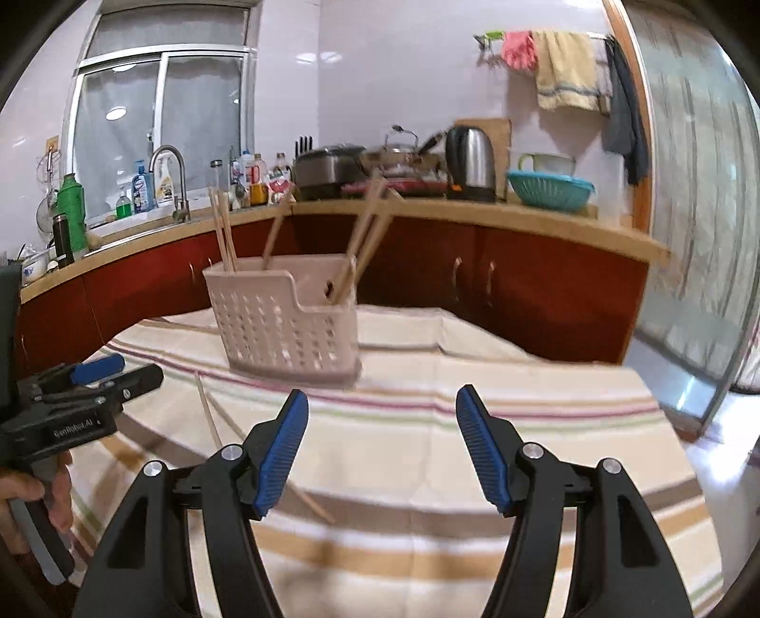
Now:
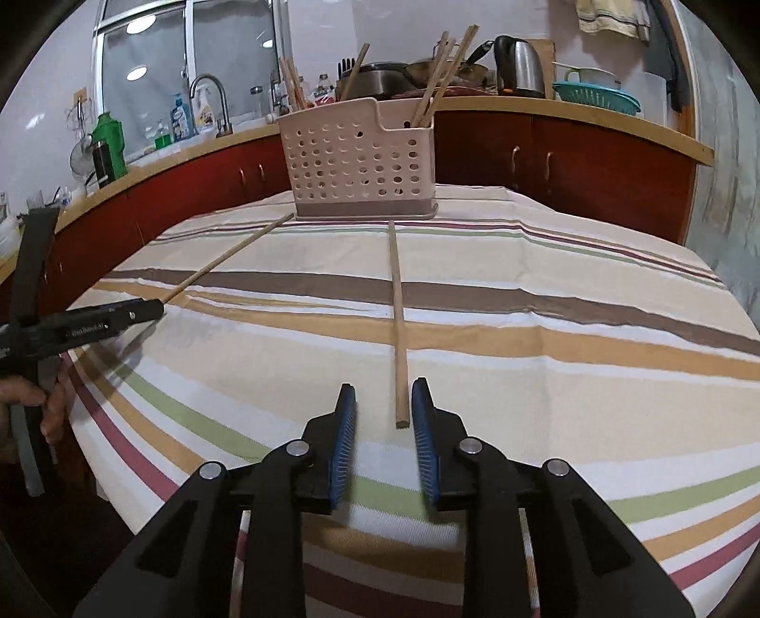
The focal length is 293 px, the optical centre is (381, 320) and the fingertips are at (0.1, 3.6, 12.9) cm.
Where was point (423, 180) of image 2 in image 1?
[342, 355]
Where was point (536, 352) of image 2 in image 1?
[407, 574]
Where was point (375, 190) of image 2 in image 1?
[295, 361]
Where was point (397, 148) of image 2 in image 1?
[314, 326]
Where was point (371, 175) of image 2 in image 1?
[291, 347]
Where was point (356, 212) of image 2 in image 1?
[280, 378]
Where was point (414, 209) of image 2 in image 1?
[334, 381]
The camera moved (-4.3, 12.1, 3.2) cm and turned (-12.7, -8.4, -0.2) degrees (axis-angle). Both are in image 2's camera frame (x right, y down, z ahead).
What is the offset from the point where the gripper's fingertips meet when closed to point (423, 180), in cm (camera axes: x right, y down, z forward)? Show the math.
In image 1: (342, 355)
Lens distortion: too large to triangulate
Depth ≈ 29.2 cm
Right of the camera ≈ 4.7 cm
Down from the camera ≈ -15.3 cm
Offset = (right, down, depth) − fingertips = (4.7, -15.3, 29.2) − (0.1, 3.6, 12.9) = (4.6, -18.9, 16.3) cm
Between the fingers? no
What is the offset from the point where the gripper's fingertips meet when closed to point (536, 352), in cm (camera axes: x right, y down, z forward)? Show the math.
In image 1: (407, 574)
Lens distortion: too large to triangulate
Depth ≈ 14.0 cm
Right of the camera ≈ 8.3 cm
Down from the camera ≈ 1.7 cm
Offset = (right, down, depth) − fingertips = (8.3, 1.7, 14.0) − (0.1, 3.6, 12.9) = (8.2, -1.9, 1.1) cm
Between the fingers? no
